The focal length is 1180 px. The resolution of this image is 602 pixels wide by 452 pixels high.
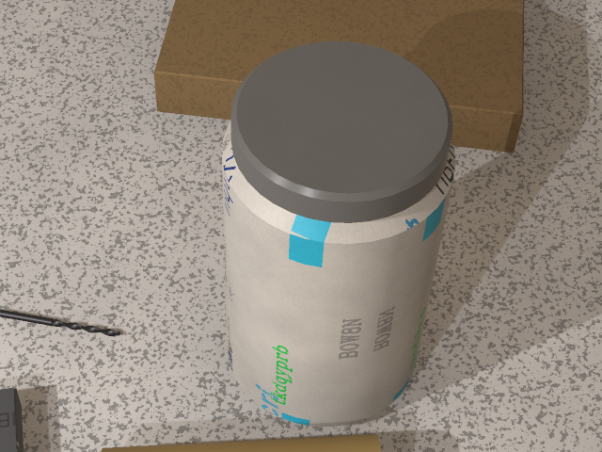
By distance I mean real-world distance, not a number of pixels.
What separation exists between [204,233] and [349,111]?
6.84 inches

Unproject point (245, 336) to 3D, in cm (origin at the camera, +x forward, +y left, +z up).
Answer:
(47.4, 2.2, -4.4)

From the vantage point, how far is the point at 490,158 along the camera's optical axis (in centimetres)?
60.7

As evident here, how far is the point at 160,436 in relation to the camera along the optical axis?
1.640 ft

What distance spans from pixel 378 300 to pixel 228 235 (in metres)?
0.06

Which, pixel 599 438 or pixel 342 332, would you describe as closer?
pixel 342 332

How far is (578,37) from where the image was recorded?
2.193 ft

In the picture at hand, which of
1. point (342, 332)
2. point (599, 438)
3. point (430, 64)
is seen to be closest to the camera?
point (342, 332)

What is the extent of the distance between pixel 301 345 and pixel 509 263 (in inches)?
5.98

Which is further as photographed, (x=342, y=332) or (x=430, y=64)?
(x=430, y=64)

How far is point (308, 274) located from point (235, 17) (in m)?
0.24

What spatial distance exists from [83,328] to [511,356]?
0.19m

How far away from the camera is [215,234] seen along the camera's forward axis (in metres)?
0.57

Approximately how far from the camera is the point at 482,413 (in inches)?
20.15

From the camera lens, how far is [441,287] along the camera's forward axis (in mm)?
554

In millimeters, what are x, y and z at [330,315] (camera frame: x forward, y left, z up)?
(435, -11, -33)

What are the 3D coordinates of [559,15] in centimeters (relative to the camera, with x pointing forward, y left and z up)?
(68.0, -14.9, 12.1)

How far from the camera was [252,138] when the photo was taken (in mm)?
404

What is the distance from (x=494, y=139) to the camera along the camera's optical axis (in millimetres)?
603

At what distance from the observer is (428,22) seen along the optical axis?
24.72 inches

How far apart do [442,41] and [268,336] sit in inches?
9.00

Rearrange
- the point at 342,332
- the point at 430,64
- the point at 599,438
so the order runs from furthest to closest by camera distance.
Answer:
the point at 430,64 → the point at 599,438 → the point at 342,332
